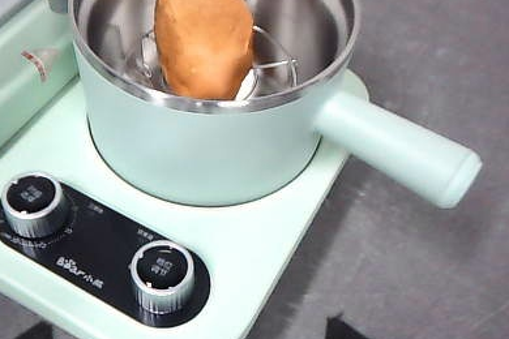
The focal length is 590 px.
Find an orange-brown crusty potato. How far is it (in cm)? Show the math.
Pixel: (204, 30)
Edges: (154, 31), (253, 31)
Size in the image = 253 - 154 = 99 px
Physical size ≈ 5.4 cm
Distance from the camera = focal length × physical size / size in the image = 590 × 5.4 / 99 = 32.2 cm
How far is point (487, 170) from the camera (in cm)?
44.4
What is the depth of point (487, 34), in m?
0.537
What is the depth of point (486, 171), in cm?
44.3
